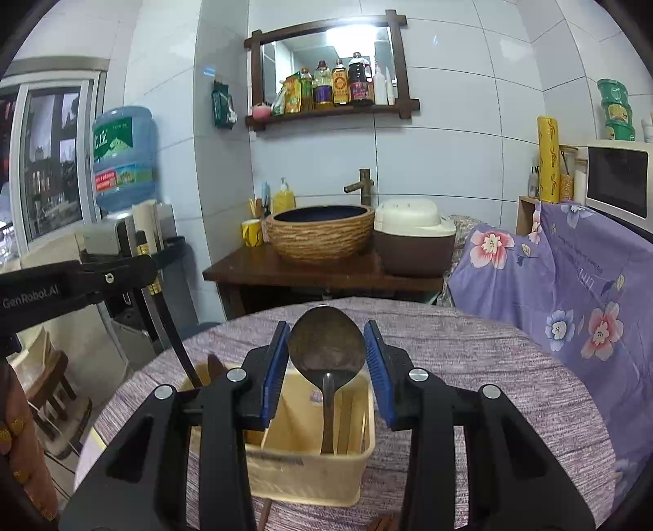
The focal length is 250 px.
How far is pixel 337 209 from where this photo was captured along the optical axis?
1.00m

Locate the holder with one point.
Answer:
[310,441]

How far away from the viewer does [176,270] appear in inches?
34.41

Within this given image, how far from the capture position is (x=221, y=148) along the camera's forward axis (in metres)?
0.87

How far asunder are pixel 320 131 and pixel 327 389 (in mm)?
1100

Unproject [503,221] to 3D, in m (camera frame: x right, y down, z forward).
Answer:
(0.820, -0.194, 0.949)

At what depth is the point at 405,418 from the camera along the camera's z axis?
6.3cm

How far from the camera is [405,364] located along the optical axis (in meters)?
0.08

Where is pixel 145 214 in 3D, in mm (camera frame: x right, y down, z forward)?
(-564, -152, 620)

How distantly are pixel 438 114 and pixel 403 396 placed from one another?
1.13 m

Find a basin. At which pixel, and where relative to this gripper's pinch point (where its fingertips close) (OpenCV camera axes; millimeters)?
[323,233], offset (-13, -123, 585)

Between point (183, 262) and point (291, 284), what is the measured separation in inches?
20.18

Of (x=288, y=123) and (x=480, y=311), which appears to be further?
(x=288, y=123)

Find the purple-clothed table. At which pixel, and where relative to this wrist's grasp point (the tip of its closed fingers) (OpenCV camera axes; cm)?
(490, 368), offset (25.6, 12.8, 17.9)

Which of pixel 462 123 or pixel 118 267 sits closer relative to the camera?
pixel 118 267

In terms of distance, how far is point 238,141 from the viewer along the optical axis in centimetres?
98.5

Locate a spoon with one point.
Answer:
[327, 347]

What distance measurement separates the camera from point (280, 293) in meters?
1.12

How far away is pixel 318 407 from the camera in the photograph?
0.574 feet

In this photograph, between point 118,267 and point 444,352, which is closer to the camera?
point 118,267

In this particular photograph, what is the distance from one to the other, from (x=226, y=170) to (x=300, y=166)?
1.093ft

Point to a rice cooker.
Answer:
(412, 237)
